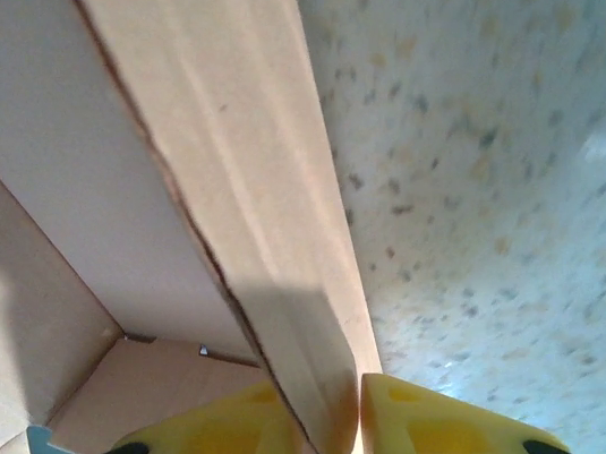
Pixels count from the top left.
Prompt: Which is nearer to the camera, would you say: the spot at pixel (560,311) or the paper box at (245,182)?
A) the paper box at (245,182)
B) the spot at pixel (560,311)
Response: A

Prompt: Measure how far the paper box at (245,182) and the spot at pixel (82,109) are from each other.
A) 0.054 m
B) 0.094 m
Response: A

Prompt: Estimate how far the spot at pixel (391,70) lies from the spot at pixel (276,267) in the physical scene.
A) 0.049 m
B) 0.034 m
C) 0.016 m
D) 0.023 m
Response: B

Prompt: Estimate how far from the lens the spot at pixel (280,170) is.
A) 0.014 m
B) 0.029 m
C) 0.061 m
D) 0.007 m
Response: C

Prompt: i need the depth for the spot at pixel (595,224)
A) 0.026 m
B) 0.070 m
C) 0.043 m
D) 0.115 m
Response: B

Prompt: Find the distance between the spot at pixel (197,444) and the camera.
A) 0.123 m
B) 0.038 m
C) 0.068 m
Response: C

